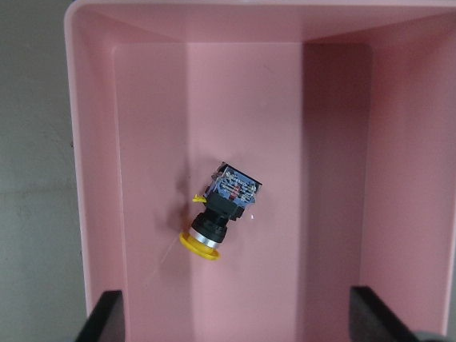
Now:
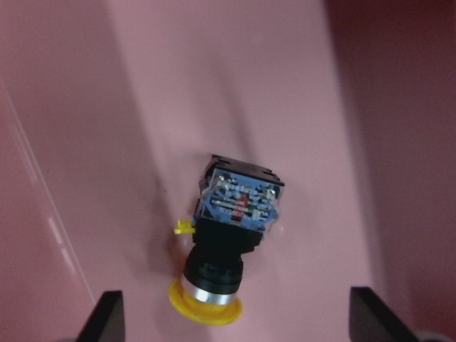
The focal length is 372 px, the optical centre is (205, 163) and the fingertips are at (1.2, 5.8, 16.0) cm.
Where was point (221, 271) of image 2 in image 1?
[216, 226]
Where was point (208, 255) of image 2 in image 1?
[210, 216]
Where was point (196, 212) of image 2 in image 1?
[207, 191]
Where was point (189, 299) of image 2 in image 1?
[191, 240]
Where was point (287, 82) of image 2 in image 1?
[274, 131]
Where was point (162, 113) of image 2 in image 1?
[200, 131]
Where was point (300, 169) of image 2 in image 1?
[271, 181]
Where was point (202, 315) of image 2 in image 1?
[197, 249]
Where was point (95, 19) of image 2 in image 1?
[178, 71]
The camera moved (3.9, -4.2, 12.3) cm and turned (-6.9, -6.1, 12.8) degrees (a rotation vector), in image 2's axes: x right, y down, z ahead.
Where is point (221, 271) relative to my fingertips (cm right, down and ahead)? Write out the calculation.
In image 1: (216, 226)
Lens distortion: small
With the camera's turn undone = (216, 226) rotated by (6.9, 6.1, -12.8) degrees = (264, 173)
Disparity in y = 173 - 271 = -98 px
Pixels from centre = 173 - 163 = 10 px
Depth = (focal length × move down - pixels from centre × move ahead) / disparity = (372 × (-4.2) - 10 × 12.3) / (-98) = (-1562.4 - 123) / (-98) = -1685.4 / (-98) = 17.2 cm
Right of the camera = (x - centre x) × depth / focal length = (221 - 205) × 17.2 / 372 = 0.7 cm
Down from the camera = (y - centre y) × depth / focal length = (271 - 163) × 17.2 / 372 = 5.0 cm
Offset = (right, down, depth) - fingertips = (0.7, 5.0, 17.2) - (1.2, 5.8, 16.0) = (-0.5, -0.8, 1.2) cm
Is that point where the fingertips would close? maybe
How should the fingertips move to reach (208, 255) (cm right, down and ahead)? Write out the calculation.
In image 1: (210, 216)
Lens distortion: small
With the camera's turn undone = (210, 216) rotated by (6.9, 6.1, -12.8) degrees = (256, 165)
Disparity in y = 165 - 255 = -90 px
Pixels from centre = 165 - 163 = 2 px
Depth = (focal length × move down - pixels from centre × move ahead) / disparity = (372 × (-4.2) - 2 × 12.3) / (-90) = (-1562.4 - 24.6) / (-90) = -1587 / (-90) = 17.6 cm
Right of the camera = (x - centre x) × depth / focal length = (208 - 205) × 17.6 / 372 = 0.1 cm
Down from the camera = (y - centre y) × depth / focal length = (255 - 163) × 17.6 / 372 = 4.4 cm
Offset = (right, down, depth) - fingertips = (0.1, 4.4, 17.6) - (1.2, 5.8, 16.0) = (-1.1, -1.4, 1.6) cm
Is that point where the fingertips would close? no
